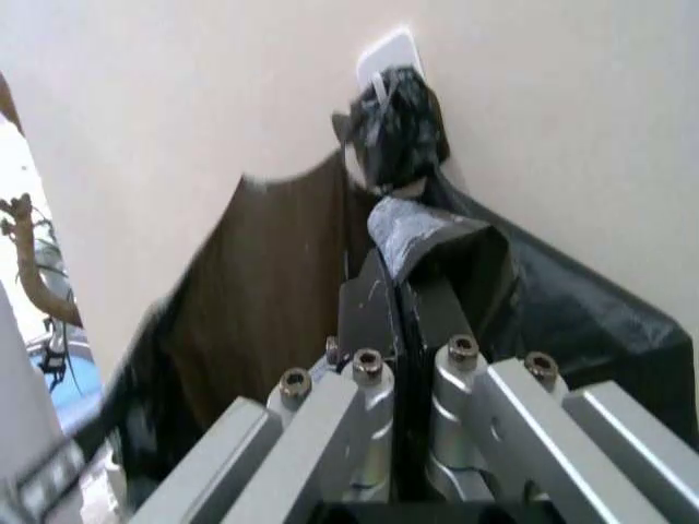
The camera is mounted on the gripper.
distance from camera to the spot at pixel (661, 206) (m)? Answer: About 0.229 m
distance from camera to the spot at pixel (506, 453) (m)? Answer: About 0.075 m
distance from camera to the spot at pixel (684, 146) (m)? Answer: About 0.219 m
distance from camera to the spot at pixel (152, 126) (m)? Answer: About 0.410 m
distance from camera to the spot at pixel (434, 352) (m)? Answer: About 0.092 m
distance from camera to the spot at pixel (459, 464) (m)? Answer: About 0.091 m
